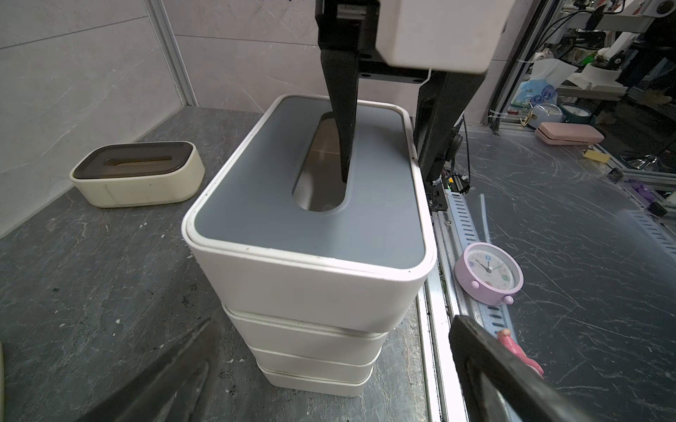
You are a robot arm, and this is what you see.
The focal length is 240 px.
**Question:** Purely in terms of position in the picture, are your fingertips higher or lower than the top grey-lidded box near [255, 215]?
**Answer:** lower

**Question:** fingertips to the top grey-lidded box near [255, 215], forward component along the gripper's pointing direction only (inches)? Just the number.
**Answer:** 1.5

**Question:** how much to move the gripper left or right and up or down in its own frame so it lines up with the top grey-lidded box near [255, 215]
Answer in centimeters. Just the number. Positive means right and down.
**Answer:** [-4.0, -3.1]

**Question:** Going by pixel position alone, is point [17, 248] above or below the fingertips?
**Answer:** above

